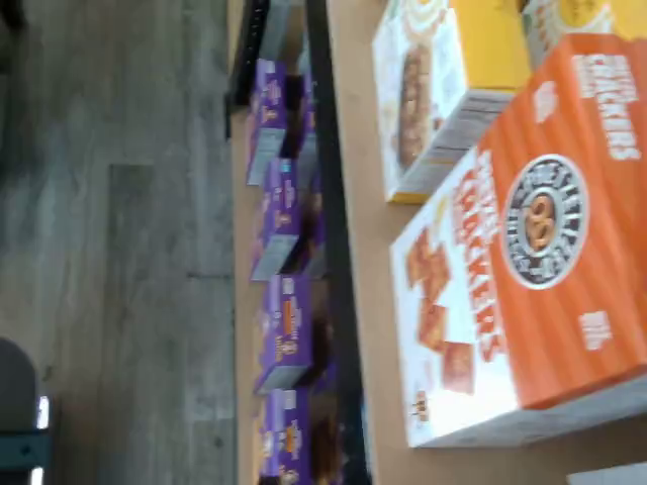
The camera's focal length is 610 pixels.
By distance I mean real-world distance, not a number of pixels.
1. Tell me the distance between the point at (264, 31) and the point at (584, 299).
Estimated: 0.959 meters.
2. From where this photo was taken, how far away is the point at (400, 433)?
The point at (400, 433) sits about 0.383 meters away.
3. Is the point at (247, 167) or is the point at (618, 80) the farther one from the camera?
The point at (247, 167) is the more distant one.
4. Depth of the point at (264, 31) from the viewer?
Roughly 1.071 meters from the viewpoint.
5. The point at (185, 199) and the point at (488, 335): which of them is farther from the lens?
The point at (185, 199) sits farther back.
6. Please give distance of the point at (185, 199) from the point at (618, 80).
Estimated: 1.053 meters.
